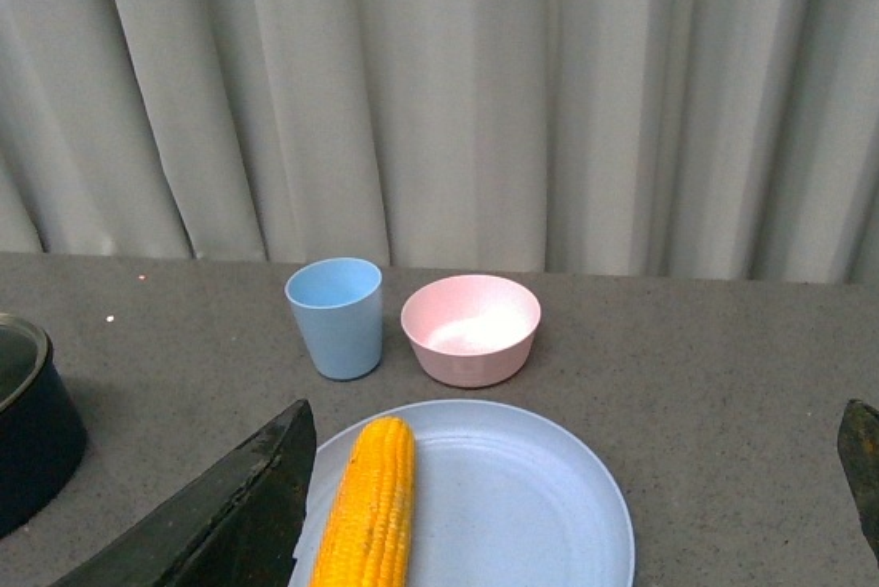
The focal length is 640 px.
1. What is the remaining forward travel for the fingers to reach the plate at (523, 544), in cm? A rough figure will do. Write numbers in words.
eighteen centimetres
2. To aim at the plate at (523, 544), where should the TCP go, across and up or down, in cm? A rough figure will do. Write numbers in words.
left: zero centimetres and down: twenty-seven centimetres
